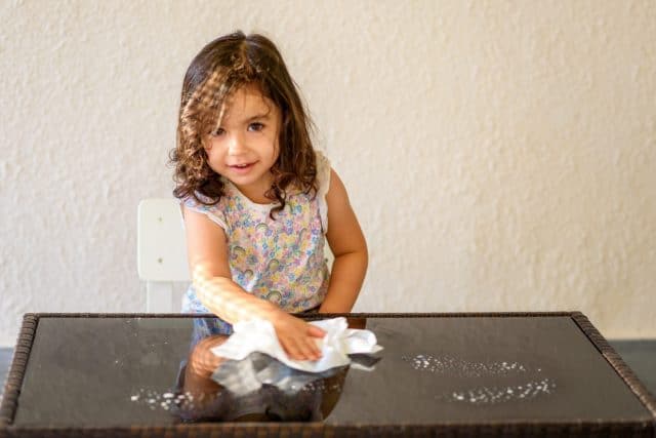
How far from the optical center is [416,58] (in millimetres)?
2479

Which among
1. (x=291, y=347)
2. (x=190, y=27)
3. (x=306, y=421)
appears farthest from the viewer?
(x=190, y=27)

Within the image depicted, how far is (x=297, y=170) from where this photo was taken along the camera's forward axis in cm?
162

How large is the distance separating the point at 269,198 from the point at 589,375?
70 cm

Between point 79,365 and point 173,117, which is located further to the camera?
point 173,117

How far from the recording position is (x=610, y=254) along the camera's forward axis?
2.69 metres

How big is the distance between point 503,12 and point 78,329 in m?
1.61

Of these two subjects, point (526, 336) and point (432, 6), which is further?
point (432, 6)

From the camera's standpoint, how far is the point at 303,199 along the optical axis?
1666mm

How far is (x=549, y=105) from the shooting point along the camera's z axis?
2.56m

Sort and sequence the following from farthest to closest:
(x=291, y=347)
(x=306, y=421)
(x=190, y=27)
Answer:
(x=190, y=27)
(x=291, y=347)
(x=306, y=421)

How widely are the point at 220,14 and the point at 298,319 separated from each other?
135 centimetres

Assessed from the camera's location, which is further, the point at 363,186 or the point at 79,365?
the point at 363,186

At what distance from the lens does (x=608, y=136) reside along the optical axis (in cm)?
261

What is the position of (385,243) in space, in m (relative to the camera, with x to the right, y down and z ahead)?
(0.15, 0.07, 2.59)

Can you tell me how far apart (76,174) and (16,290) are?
351 millimetres

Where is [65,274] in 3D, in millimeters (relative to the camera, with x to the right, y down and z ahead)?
(-686, 144, 2535)

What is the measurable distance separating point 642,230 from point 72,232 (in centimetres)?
154

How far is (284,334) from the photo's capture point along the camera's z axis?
3.87 ft

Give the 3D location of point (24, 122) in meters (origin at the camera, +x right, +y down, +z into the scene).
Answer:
(-0.76, -0.24, 2.44)

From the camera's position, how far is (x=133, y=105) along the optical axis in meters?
2.44

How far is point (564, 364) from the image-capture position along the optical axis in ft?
3.73

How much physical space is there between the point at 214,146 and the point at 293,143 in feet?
0.51
